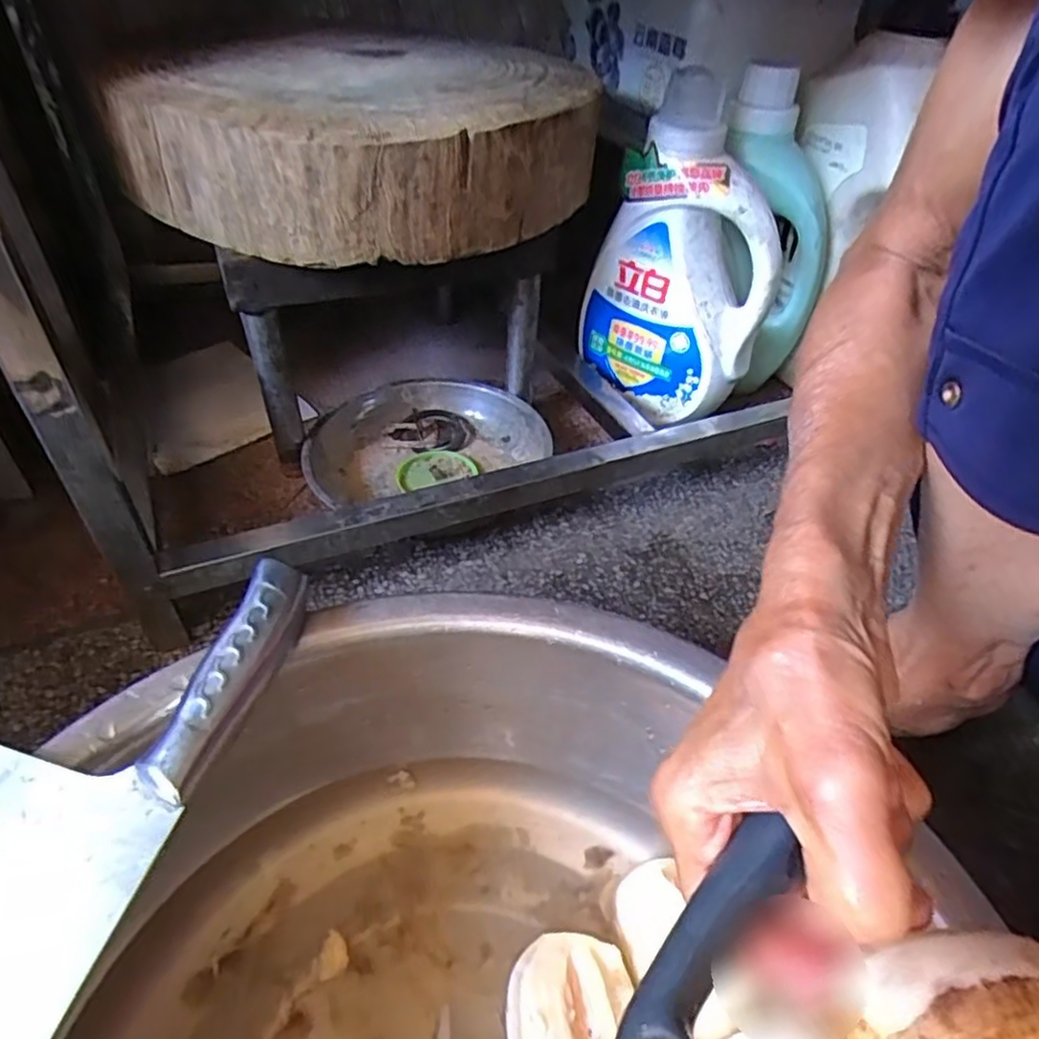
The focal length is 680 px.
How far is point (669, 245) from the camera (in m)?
0.57
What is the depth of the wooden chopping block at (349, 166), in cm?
52.0
